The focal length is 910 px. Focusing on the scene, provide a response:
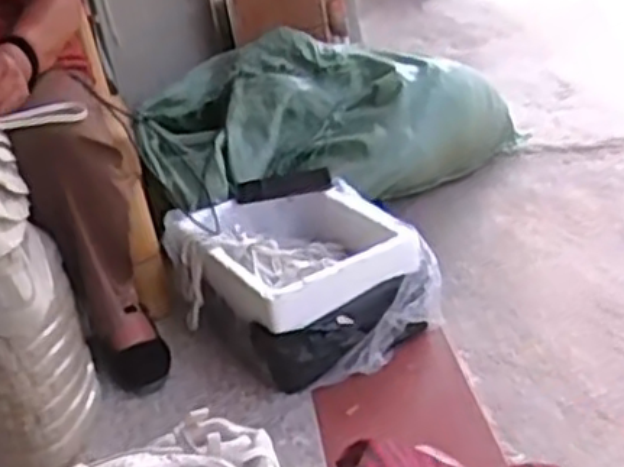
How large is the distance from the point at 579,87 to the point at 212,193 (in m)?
1.150

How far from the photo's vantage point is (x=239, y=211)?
1485mm

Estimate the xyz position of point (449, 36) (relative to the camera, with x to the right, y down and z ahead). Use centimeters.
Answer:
(40.8, -58.7, 272.8)

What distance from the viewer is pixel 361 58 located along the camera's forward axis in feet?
5.558

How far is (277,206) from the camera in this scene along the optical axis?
61.57 inches

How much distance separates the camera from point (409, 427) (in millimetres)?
1187

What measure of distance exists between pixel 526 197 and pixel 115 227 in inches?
33.05

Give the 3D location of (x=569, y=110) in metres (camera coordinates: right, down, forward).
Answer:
(0.603, -0.290, 2.174)

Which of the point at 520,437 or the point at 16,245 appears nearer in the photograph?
the point at 16,245

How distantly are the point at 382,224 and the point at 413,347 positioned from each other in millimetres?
185

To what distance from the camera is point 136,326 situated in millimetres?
1369

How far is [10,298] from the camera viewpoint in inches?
41.84

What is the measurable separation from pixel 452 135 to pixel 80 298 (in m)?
0.759

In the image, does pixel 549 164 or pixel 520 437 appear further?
pixel 549 164

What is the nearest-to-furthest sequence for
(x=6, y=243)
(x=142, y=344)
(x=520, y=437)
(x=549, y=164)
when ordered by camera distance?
(x=6, y=243) < (x=520, y=437) < (x=142, y=344) < (x=549, y=164)

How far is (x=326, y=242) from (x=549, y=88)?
1.108 m

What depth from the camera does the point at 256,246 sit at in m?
1.392

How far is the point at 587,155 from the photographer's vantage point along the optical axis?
6.266 feet

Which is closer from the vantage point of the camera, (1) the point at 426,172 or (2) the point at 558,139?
(1) the point at 426,172

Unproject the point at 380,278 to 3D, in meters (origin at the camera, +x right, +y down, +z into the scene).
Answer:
(0.094, 0.063, 1.279)

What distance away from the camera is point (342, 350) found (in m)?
1.277

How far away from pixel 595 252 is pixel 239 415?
0.706 metres

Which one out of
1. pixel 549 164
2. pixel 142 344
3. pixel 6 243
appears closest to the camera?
pixel 6 243
